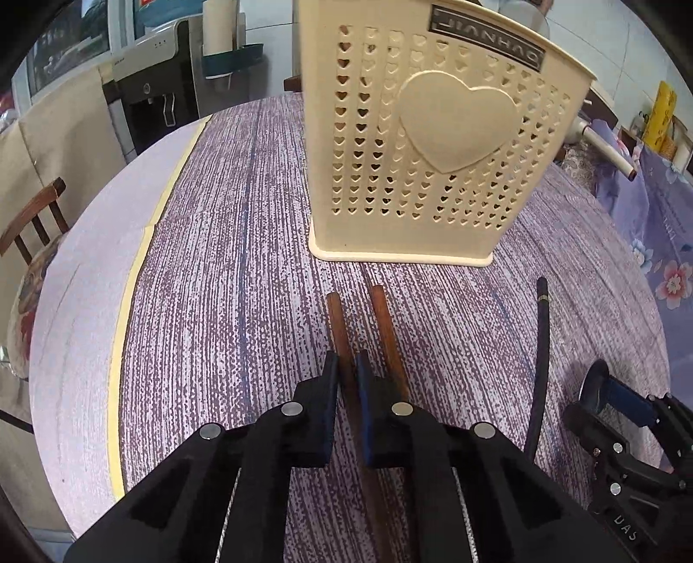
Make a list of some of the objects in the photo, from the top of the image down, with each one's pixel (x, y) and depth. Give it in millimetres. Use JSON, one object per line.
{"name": "cream plastic basket", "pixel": [430, 127], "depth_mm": 94}
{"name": "brown wooden chopstick", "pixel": [394, 363], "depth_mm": 131}
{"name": "black stick", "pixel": [531, 445], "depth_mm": 102}
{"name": "brown wooden chopstick", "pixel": [376, 511], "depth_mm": 89}

